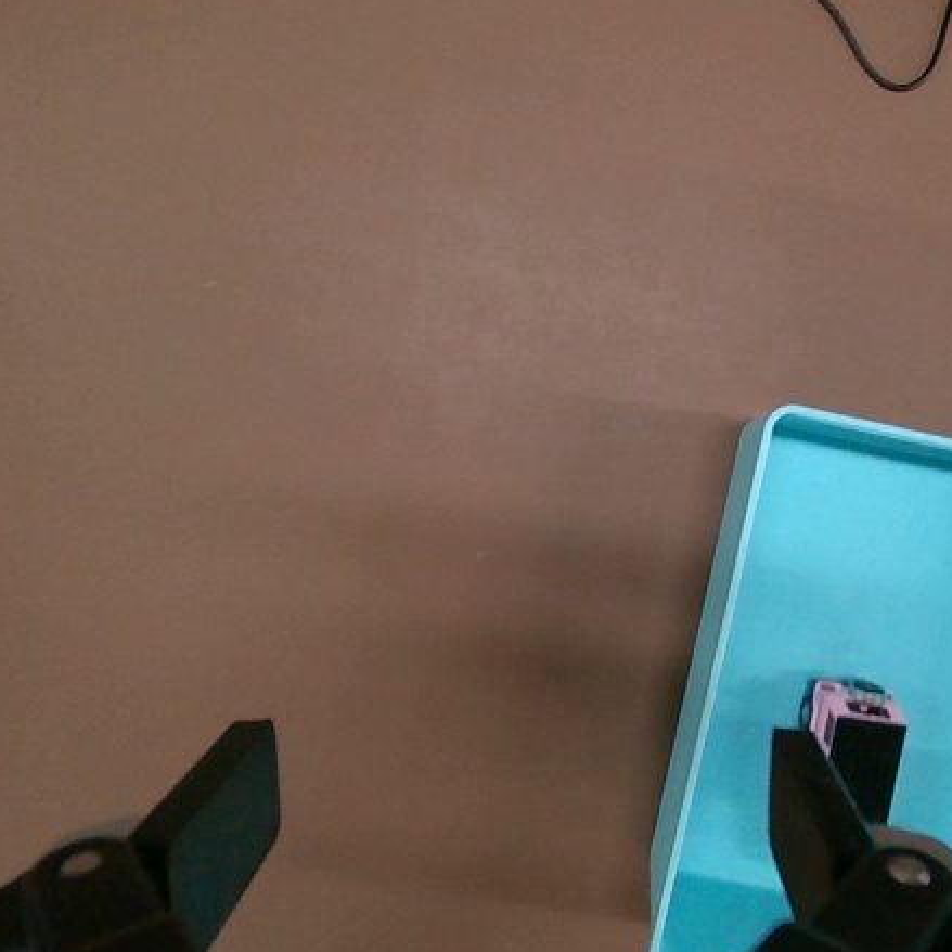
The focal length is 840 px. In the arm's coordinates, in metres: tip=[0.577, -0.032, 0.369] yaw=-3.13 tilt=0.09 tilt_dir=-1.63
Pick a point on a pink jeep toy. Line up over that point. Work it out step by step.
Pink jeep toy: pixel (840, 712)
Spot straight below the gripper: (561, 521)
Error right in the picture ≈ 0.164 m
Error up in the picture ≈ -0.109 m
Picture right, in the arm's axes = (cos(yaw), sin(yaw)) = (cos(-3.13), sin(-3.13)) = (-1.000, -0.012)
Picture up, in the arm's axes = (-sin(yaw), cos(yaw)) = (0.012, -1.000)
Move = error right * picture right + error up * picture up = 0.164 * (-1.000, -0.012) + (-0.109) * (0.012, -1.000) = (-0.165, 0.107) m
New position = tip + move = (0.577, -0.032) + (-0.165, 0.107) = (0.412, 0.075) m
Distance to move = sqrt((-0.165)^2 + 0.107^2) = 0.197 m
Lined up before the move (within 0.02 m)? 0.197 >= 0.02, so no
